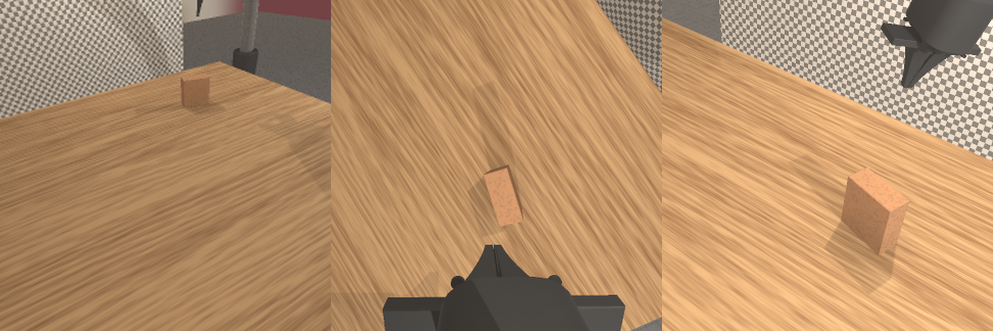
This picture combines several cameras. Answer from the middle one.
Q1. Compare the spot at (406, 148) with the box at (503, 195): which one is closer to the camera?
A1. The closer one is the box at (503, 195).

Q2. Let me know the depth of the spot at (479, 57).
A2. I'd estimate 32.0 centimetres.

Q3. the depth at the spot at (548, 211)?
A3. Roughly 32.5 centimetres from the viewpoint.

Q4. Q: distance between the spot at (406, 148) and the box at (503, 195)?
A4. Roughly 18.3 centimetres in a straight line.

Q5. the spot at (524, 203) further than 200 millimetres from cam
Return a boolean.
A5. True

